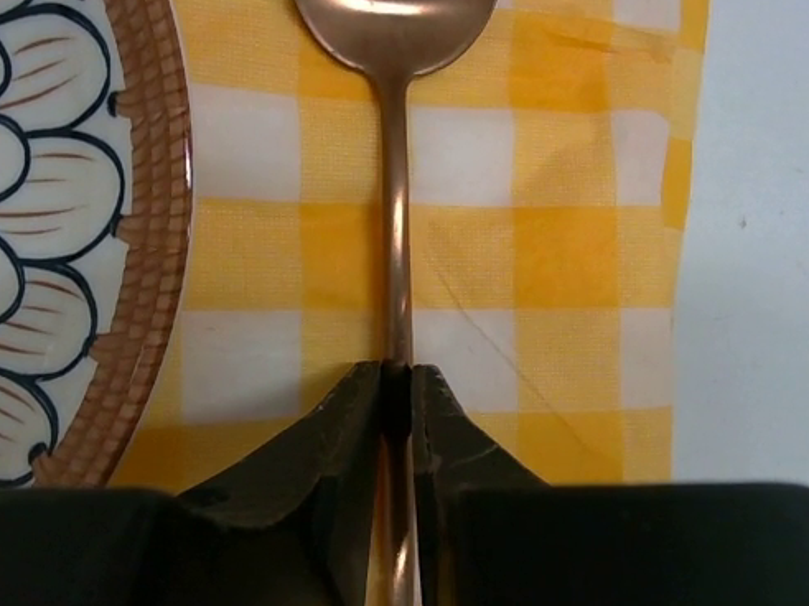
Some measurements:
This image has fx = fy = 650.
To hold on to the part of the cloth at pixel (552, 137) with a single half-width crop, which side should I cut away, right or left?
left
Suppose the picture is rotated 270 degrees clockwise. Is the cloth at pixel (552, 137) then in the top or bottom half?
top
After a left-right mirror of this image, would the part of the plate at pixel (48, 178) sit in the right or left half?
right
